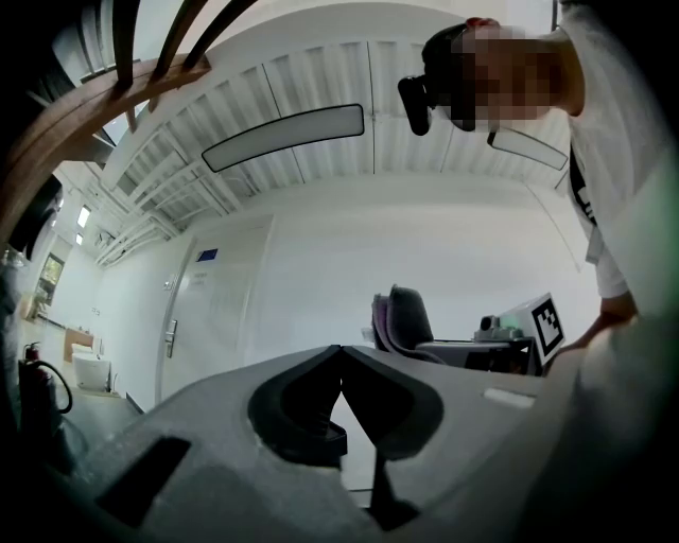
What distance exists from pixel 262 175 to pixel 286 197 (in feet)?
1.309

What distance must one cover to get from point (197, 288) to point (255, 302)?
70.7cm

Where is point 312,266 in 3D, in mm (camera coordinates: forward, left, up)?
(1063, 181, 12)

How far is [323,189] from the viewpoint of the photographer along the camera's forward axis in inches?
57.17

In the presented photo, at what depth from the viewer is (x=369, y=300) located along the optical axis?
0.903m

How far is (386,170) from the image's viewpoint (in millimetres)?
1467

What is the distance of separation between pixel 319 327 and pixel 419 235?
90.4cm

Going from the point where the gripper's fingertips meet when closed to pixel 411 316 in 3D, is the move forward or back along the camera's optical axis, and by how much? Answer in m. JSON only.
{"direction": "forward", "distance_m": 0.039}

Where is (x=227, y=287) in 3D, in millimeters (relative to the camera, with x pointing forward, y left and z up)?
(1094, 870, -152)

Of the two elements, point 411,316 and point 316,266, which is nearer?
point 411,316

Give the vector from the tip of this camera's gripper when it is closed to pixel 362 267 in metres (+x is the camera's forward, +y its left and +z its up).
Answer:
(0.898, -0.137, 0.058)

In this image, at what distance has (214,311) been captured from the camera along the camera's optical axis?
1.020 m

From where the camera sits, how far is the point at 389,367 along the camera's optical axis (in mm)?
70

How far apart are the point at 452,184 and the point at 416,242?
2.985 feet

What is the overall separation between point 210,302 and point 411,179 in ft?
6.840

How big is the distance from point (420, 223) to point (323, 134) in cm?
93.0

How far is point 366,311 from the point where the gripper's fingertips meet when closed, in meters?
0.804

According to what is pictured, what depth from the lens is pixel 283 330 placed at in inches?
35.03

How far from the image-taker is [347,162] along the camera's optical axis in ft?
4.623

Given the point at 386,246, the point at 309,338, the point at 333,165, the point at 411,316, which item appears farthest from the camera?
the point at 333,165

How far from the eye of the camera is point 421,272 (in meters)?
0.936

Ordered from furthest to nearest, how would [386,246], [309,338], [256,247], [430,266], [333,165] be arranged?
[333,165] → [256,247] → [386,246] → [430,266] → [309,338]

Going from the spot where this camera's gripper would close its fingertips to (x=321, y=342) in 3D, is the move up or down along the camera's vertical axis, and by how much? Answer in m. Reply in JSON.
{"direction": "down", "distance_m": 0.352}

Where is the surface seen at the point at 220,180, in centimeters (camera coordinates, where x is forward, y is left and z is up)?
(118.3, 111.7, 82.4)

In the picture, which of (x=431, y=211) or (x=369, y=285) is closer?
(x=369, y=285)

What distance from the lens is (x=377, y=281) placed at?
951 mm
